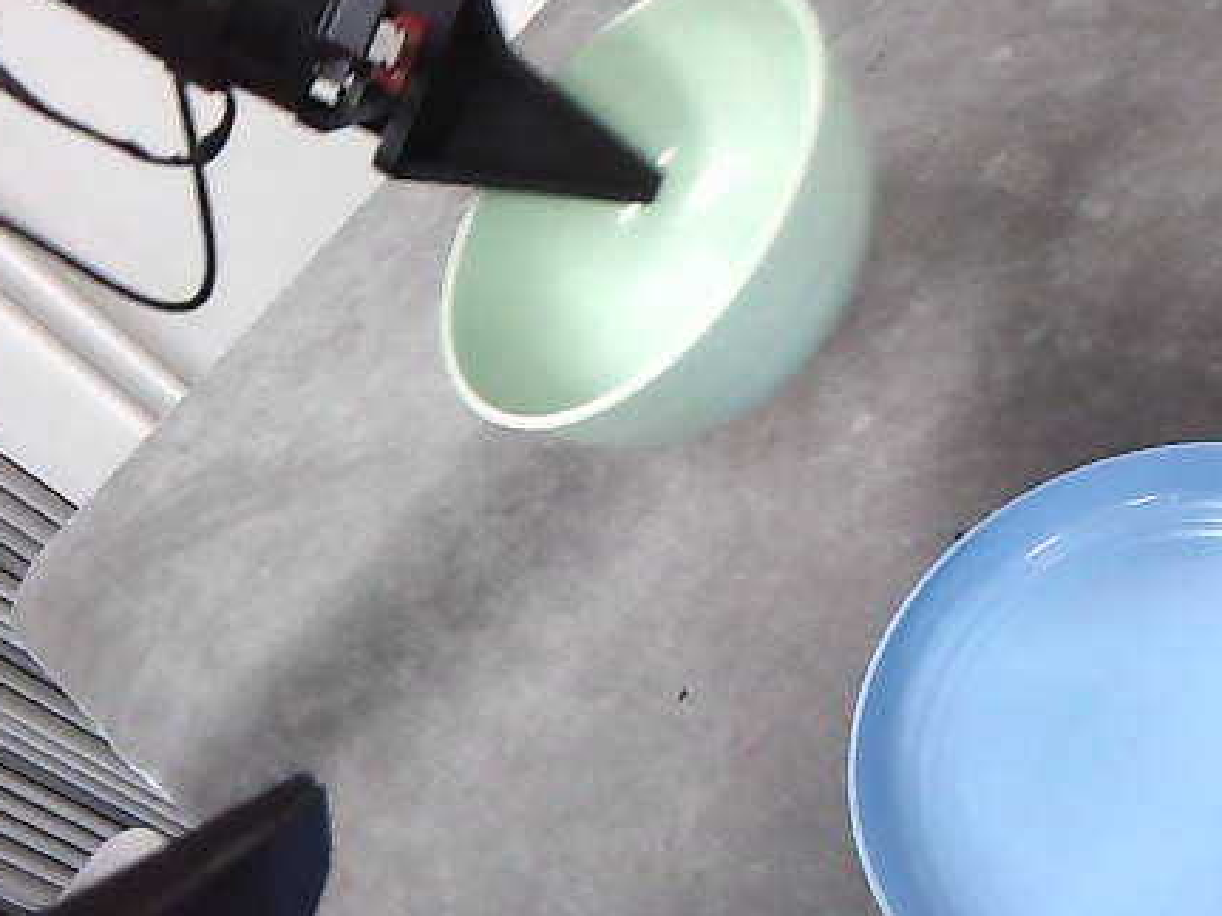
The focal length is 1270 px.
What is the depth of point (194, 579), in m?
0.671
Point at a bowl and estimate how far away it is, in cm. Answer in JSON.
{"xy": [676, 231], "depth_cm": 41.9}
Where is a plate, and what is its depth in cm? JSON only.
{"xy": [1200, 755], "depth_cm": 38.0}
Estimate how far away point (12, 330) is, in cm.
130.8
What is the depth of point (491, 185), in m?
0.389
